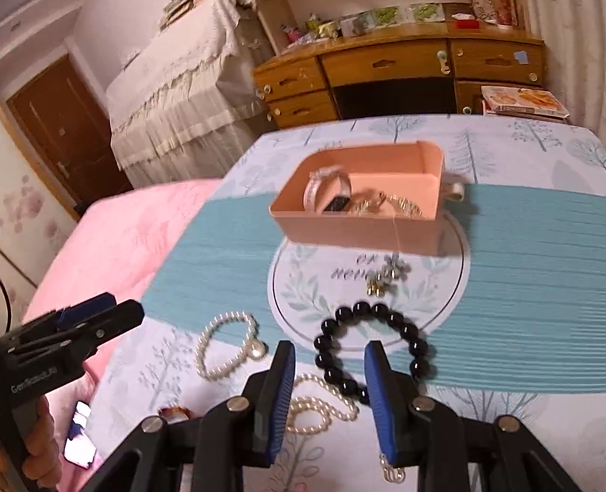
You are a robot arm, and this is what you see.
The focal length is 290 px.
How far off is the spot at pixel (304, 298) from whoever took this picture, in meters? Around 0.274 metres
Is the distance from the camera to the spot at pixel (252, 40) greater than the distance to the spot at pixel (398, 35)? Yes
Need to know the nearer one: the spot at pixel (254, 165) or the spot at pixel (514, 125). The spot at pixel (514, 125)
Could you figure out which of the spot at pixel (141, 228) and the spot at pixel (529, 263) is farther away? The spot at pixel (141, 228)
